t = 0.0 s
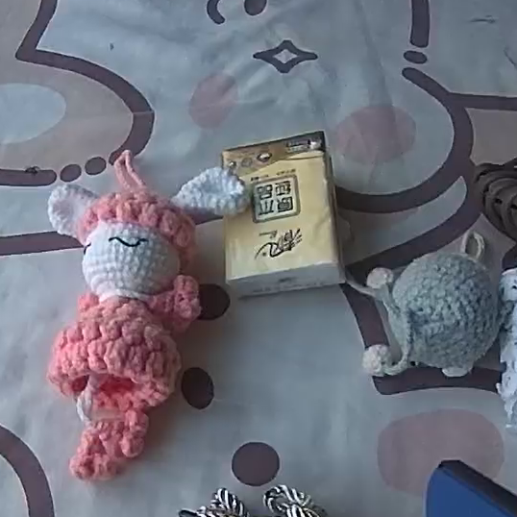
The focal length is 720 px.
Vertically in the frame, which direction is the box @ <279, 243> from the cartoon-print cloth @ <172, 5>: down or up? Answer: down
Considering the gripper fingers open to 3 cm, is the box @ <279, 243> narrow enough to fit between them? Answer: Nope.
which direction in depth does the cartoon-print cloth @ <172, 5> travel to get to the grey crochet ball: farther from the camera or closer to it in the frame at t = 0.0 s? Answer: closer
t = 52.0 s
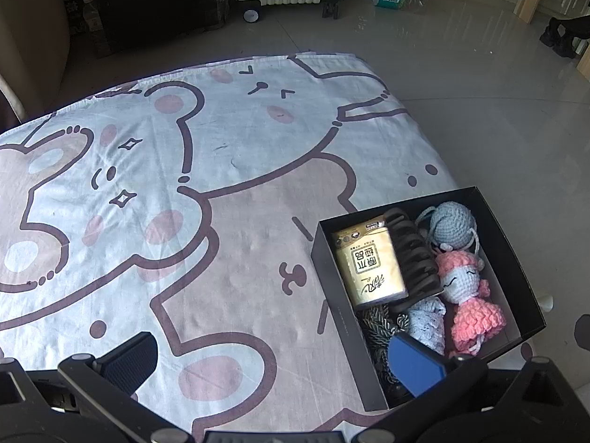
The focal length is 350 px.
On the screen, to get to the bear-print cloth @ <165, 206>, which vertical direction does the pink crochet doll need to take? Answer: up
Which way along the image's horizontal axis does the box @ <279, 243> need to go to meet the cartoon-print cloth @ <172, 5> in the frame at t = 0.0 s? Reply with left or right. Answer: left
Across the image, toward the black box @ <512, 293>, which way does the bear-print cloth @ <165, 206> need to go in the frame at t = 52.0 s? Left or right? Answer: right
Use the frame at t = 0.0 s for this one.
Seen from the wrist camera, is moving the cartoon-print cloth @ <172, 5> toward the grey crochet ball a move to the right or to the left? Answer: right
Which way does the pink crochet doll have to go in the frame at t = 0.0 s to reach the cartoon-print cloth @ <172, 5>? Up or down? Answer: up
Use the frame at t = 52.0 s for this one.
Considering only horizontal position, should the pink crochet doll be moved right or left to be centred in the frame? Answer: left
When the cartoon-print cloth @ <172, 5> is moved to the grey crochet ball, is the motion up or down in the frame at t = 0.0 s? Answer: down
